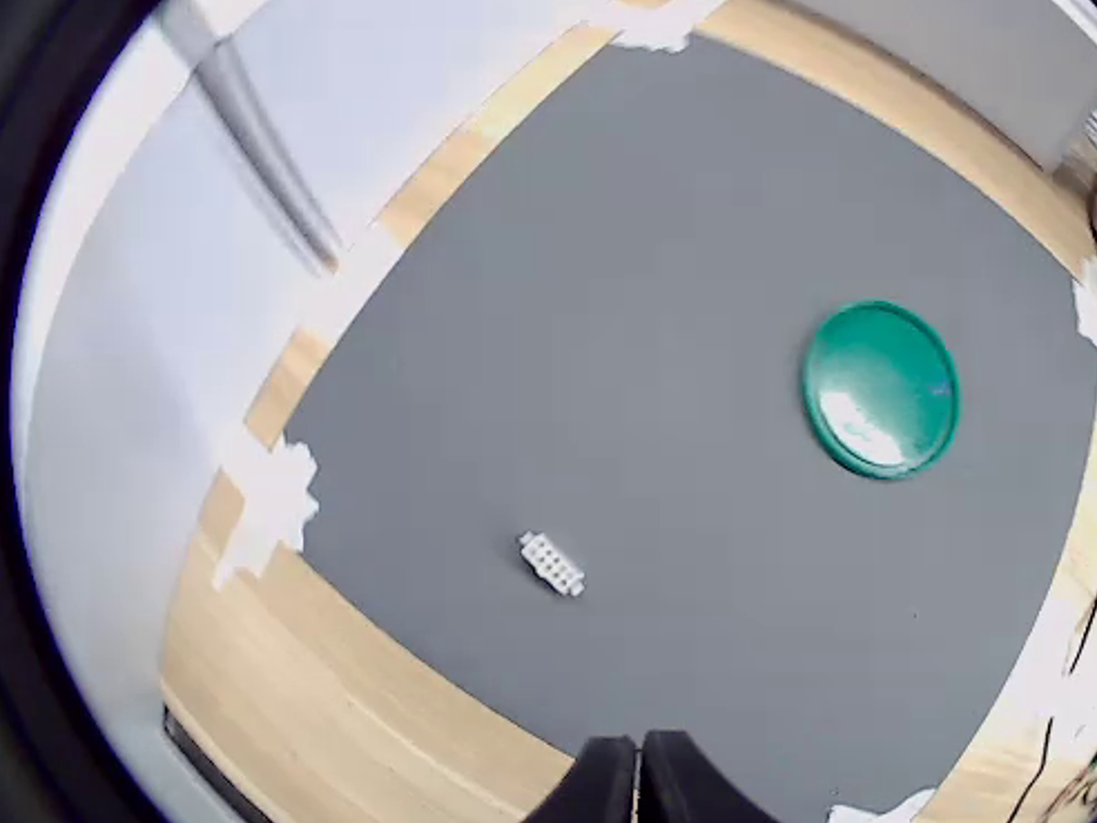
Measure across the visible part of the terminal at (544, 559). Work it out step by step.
Actual size ~ 3.3 cm
Edge pixels: (519, 535), (581, 593)
Size in pixels = sqrt((581 - 519)**2 + (593 - 535)**2) = 85 px
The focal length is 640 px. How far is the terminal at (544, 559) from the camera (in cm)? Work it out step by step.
Depth = focal length * actual size / size in pixels = 640 * 3.3 / 85 = 24.8 cm
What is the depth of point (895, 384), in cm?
27.7
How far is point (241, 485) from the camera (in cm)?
25.8
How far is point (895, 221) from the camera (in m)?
0.306
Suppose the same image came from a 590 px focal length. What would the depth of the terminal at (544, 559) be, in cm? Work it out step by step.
Depth = focal length * actual size / size in pixels = 590 * 3.3 / 85 = 22.9 cm
